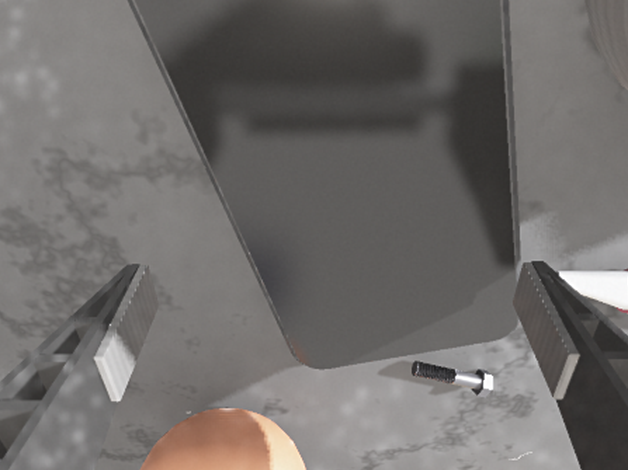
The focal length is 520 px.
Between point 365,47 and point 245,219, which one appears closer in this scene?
point 365,47

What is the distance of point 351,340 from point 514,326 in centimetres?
4.7

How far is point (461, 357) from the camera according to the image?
16.7cm

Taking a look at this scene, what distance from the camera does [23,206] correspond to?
0.137 m

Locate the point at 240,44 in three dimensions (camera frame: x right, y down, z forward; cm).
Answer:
(-1.4, -3.7, 10.2)

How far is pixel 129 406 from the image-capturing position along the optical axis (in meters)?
0.187

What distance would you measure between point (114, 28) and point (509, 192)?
94mm

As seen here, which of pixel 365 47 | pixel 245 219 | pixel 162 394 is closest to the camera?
pixel 365 47

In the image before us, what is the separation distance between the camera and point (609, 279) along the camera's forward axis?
13.6 cm

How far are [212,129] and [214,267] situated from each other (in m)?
0.047

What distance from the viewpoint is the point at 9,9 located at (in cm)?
10.8

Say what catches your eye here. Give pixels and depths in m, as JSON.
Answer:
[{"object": "bolt", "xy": [455, 376], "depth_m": 0.165}, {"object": "phone", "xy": [344, 111], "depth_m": 0.110}]

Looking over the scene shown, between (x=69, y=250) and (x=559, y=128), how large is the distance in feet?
0.429

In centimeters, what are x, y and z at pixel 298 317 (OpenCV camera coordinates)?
(-0.4, 2.4, 14.7)

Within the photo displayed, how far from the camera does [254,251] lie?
5.23 inches

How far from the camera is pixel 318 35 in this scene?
0.331 feet

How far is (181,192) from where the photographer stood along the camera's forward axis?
133 mm

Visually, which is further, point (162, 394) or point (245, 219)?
point (162, 394)
